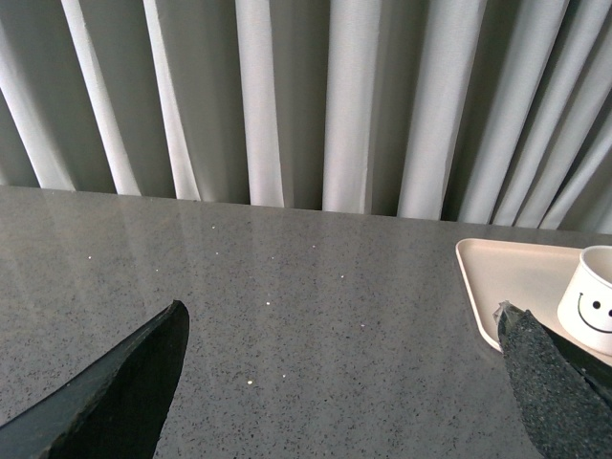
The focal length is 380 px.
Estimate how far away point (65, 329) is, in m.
0.421
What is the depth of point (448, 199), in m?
0.673
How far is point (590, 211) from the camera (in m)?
0.625
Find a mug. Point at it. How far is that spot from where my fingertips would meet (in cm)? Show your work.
Where the fingertips would meet: pixel (338, 315), depth ≈ 10.2 cm
Mug: pixel (585, 306), depth ≈ 39.6 cm
Ahead = object depth - fingertip depth = 39.6 - 10.2 = 29.4 cm
Right of the fingertips ≈ 28.5 cm
Down from the fingertips ≈ 5.3 cm
Straight-line distance = √(ahead² + right² + down²) = √(29.4² + 28.5² + 5.3²) = 41.3 cm
